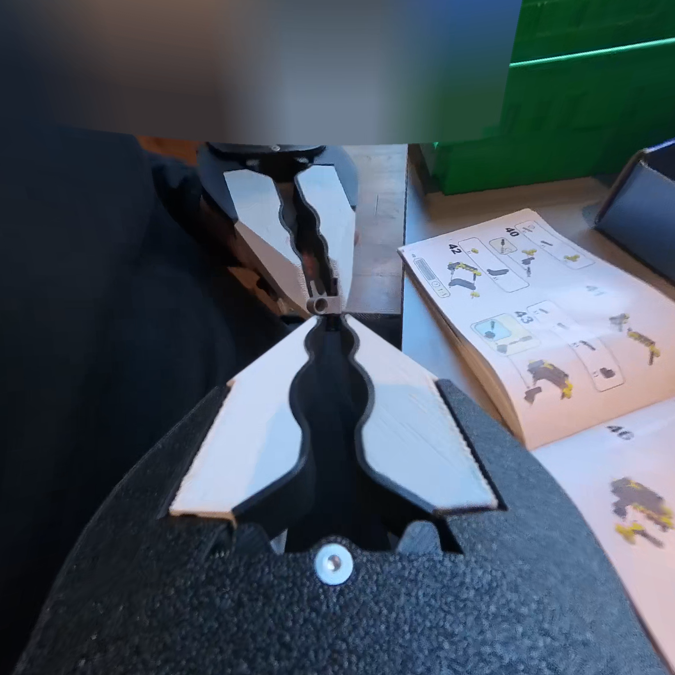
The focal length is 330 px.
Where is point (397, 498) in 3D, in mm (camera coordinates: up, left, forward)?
(-33, -12, 65)

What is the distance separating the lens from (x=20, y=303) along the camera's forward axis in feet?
0.40

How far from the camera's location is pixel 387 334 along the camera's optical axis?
0.27 m

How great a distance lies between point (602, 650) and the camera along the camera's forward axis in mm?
44

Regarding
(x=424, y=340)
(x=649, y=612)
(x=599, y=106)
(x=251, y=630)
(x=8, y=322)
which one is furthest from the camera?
(x=599, y=106)

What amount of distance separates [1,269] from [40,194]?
40 mm

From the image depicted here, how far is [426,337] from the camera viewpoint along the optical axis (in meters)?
0.24

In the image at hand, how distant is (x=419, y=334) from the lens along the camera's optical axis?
0.24m

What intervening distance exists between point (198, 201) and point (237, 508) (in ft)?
0.84

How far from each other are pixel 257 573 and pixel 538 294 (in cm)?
25.0

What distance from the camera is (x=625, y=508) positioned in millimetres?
157

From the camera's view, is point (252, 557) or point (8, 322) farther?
point (8, 322)

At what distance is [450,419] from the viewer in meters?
0.08

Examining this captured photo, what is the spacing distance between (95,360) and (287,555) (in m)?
0.13

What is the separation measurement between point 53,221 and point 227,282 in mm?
97

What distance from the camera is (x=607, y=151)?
0.985 feet

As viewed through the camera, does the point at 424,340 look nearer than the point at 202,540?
No

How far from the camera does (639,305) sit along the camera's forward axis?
21.1 cm

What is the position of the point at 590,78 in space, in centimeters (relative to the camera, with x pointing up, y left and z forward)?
(18.5, -18.2, 24.7)

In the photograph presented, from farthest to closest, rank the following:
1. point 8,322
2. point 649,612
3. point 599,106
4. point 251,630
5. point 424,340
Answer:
point 599,106, point 424,340, point 649,612, point 8,322, point 251,630

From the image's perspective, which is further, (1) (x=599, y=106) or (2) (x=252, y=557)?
(1) (x=599, y=106)

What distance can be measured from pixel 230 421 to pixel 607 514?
187mm

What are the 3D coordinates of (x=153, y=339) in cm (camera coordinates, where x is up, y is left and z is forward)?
(-0.2, 9.3, 16.7)
